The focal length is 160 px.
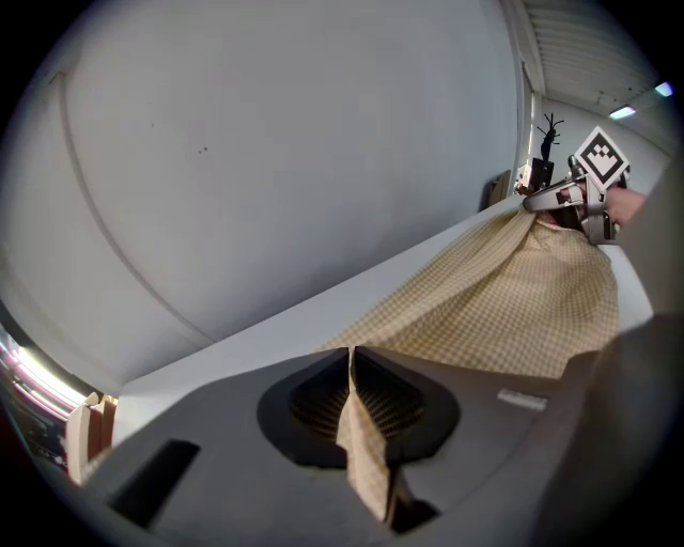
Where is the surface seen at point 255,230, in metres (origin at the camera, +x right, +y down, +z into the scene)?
(-0.118, -0.055, 0.192)

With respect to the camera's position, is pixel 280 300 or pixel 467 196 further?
pixel 467 196

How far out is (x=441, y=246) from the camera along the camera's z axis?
234 mm

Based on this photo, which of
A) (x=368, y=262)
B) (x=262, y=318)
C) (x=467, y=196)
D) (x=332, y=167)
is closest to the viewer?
(x=332, y=167)

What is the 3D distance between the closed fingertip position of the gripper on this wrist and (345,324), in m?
0.064

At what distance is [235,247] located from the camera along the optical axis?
188mm

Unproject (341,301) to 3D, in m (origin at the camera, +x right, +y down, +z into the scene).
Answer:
(-0.005, 0.037, 0.198)

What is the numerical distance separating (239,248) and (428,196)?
398 millimetres

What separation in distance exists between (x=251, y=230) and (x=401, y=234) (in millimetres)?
298

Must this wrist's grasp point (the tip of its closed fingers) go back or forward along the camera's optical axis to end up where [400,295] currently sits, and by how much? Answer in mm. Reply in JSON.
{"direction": "forward", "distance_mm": 75}

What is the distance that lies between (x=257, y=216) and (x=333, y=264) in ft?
0.491

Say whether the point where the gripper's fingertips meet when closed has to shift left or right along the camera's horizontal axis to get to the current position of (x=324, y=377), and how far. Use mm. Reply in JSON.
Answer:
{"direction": "left", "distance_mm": 19}

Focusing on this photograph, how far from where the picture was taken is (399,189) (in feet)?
0.939

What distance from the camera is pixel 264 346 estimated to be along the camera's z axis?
0.170 m

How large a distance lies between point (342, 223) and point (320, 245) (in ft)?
0.167

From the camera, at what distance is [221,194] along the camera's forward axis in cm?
15.0

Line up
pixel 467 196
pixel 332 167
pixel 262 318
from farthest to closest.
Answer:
pixel 467 196 > pixel 262 318 > pixel 332 167

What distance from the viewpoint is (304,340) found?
0.553 ft

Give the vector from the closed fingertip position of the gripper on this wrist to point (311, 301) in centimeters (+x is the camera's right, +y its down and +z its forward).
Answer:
(-5.3, -1.4, 9.9)

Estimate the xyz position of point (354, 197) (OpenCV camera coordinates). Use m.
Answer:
(0.013, -0.120, 0.244)

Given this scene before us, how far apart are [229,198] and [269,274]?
120 millimetres

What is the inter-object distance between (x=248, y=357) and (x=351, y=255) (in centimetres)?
22.9

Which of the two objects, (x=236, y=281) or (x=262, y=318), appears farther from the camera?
(x=262, y=318)

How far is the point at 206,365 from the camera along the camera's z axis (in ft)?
0.514

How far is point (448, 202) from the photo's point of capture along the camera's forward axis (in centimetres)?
40.6

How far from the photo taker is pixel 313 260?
0.860ft
